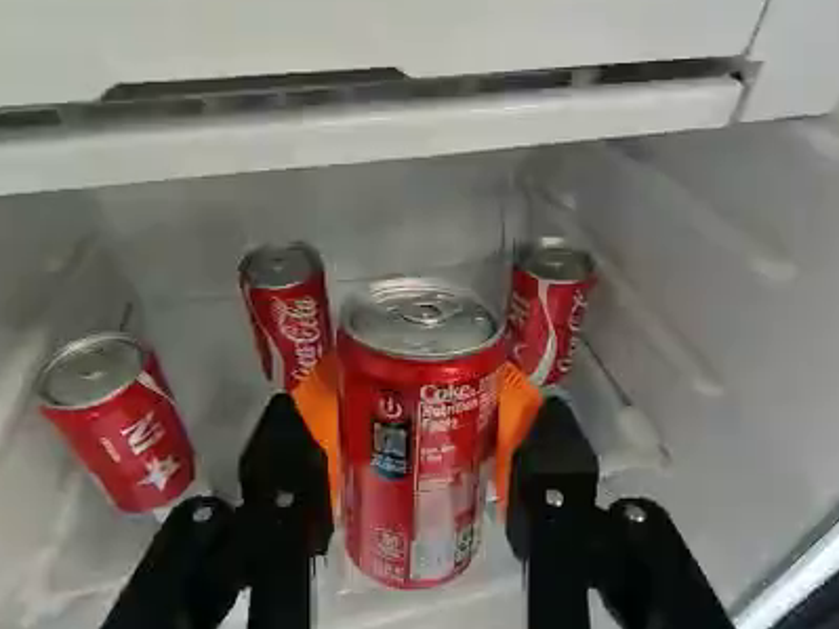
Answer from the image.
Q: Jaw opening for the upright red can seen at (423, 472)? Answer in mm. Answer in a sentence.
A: The span of the upright red can seen at (423, 472) from edge to edge is 50mm.
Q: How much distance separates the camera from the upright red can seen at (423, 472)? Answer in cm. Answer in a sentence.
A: The upright red can seen at (423, 472) lies at roughly 15.9cm from the camera.
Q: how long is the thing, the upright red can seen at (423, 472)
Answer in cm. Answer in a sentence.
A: End to end, the upright red can seen at (423, 472) spans about 10.9cm.
